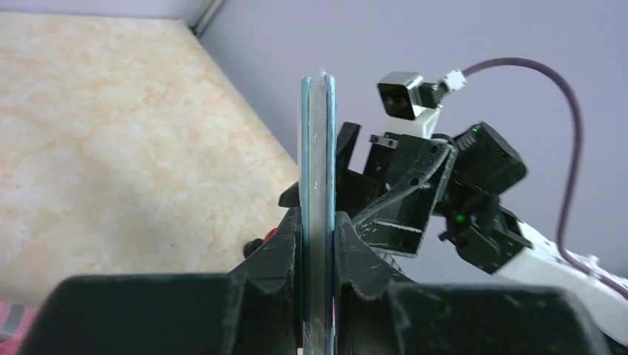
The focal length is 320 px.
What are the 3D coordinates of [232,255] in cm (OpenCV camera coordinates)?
(-13.7, 12.4, 50.8)

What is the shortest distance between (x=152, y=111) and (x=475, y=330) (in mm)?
601

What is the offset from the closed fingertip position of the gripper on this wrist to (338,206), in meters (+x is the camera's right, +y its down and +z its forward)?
(0.021, 0.012, 0.198)

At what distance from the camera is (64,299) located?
33 millimetres

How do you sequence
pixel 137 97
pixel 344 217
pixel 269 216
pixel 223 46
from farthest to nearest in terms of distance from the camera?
pixel 223 46 > pixel 269 216 > pixel 137 97 > pixel 344 217

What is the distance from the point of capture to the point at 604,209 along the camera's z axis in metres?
0.623

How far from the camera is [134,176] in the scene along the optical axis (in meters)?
0.456

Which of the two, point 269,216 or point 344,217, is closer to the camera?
point 344,217

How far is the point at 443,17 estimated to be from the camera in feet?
1.948

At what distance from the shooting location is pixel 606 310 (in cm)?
36.4

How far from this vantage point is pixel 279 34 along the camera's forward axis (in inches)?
28.47

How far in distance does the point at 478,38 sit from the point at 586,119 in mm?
246

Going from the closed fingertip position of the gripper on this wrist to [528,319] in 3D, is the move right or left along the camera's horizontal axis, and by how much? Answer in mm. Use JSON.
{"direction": "right", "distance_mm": 21}

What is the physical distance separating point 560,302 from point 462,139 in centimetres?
33.8

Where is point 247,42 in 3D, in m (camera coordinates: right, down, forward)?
(-0.171, -0.322, 0.759)

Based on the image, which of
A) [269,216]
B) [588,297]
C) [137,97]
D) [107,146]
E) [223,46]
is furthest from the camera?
[223,46]

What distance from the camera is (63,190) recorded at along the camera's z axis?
1.249ft

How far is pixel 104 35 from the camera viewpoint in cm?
54.4

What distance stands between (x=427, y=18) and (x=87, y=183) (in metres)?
0.623

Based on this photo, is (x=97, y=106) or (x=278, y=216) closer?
(x=97, y=106)

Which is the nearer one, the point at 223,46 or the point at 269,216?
the point at 269,216

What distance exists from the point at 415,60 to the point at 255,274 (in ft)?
2.146

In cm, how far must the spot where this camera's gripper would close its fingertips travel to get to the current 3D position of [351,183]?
19.8

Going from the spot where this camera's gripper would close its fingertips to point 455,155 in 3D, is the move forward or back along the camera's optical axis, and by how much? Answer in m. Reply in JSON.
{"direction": "forward", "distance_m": 0.121}

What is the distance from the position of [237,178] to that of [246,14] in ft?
1.317

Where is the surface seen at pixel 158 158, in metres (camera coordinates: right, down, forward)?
(-0.252, -0.030, 0.499)

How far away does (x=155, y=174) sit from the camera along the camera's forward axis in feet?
1.582
